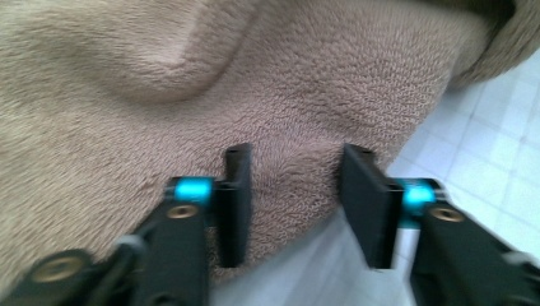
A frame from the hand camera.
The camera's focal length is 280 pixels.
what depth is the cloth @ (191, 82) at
12.3 cm.
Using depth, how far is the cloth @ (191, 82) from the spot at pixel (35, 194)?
7.2 cm.
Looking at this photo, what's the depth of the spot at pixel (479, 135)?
12.9 cm.
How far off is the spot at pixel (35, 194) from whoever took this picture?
9.8 cm.
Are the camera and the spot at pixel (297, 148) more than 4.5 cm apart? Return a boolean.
True
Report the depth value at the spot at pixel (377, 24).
11.7 cm.
